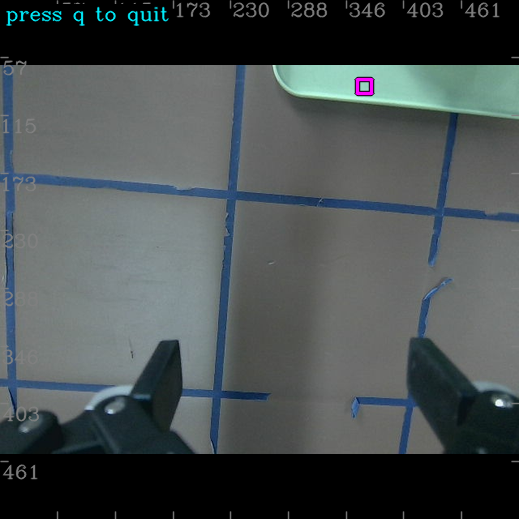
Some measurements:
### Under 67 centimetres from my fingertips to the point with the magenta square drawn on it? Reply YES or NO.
YES

